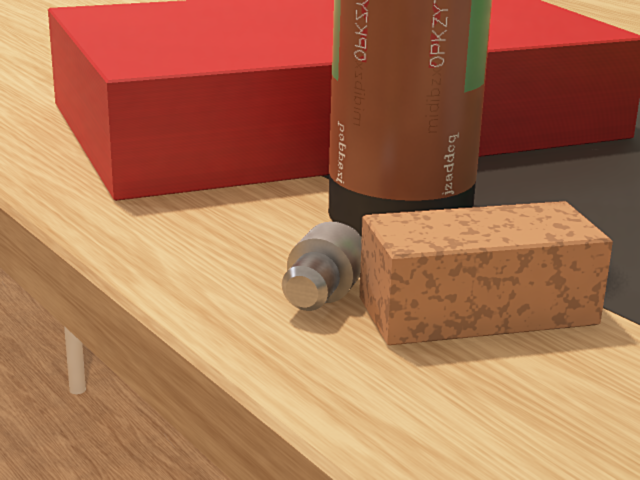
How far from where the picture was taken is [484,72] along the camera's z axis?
33.9 centimetres

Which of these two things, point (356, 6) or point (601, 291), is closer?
point (601, 291)

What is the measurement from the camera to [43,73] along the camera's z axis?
20.65 inches

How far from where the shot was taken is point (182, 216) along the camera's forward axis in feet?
1.189

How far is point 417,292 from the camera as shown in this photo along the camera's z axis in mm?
278

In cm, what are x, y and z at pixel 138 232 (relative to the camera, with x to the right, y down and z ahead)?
(-6.0, -0.2, 34.9)

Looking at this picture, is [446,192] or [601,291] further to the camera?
[446,192]

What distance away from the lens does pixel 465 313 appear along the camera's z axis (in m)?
0.284

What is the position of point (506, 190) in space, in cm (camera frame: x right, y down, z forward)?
(6.9, -1.8, 39.2)

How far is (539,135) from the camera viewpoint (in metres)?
0.431

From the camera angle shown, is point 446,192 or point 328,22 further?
point 328,22

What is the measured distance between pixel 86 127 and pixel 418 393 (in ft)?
0.653

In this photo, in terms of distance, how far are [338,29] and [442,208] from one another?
6.6cm

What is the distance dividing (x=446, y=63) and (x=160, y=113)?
10.3 cm

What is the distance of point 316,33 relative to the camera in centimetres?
42.5

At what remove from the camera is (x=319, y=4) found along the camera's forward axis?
477 mm

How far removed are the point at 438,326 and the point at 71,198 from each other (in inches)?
6.11
